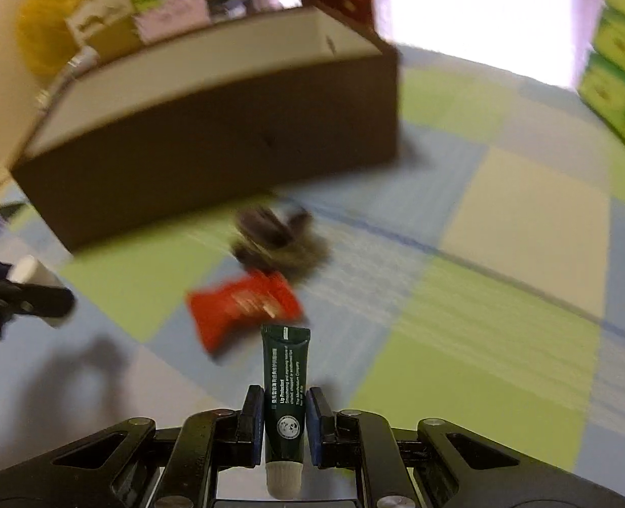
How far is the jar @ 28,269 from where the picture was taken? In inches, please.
6.9 inches
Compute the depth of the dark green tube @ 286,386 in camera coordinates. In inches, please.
5.1 inches
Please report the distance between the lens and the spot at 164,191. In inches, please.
12.4 inches
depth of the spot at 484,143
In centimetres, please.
37.1 centimetres
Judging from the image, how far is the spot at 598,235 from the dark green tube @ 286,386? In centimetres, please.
31.6 centimetres
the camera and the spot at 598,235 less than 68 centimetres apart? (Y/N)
Y
